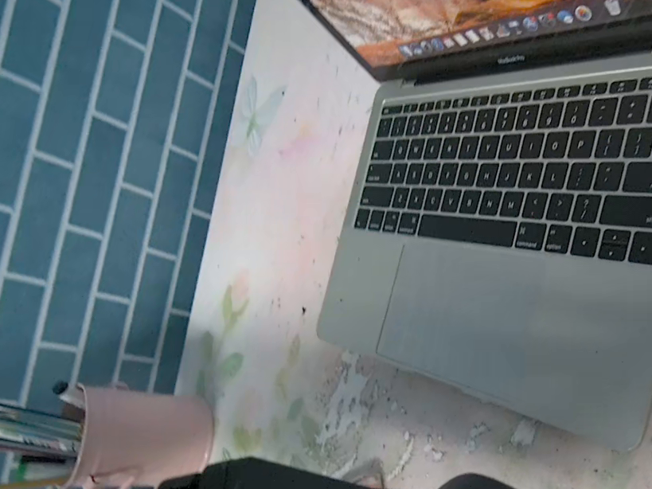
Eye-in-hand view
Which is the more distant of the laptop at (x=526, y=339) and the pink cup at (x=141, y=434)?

The pink cup

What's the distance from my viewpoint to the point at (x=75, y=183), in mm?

708 millimeters

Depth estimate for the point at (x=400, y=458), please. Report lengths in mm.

378 millimeters

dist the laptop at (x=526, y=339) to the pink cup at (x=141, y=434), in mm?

417 millimeters

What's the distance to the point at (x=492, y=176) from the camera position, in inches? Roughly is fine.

14 inches

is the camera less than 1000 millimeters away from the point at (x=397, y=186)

Yes

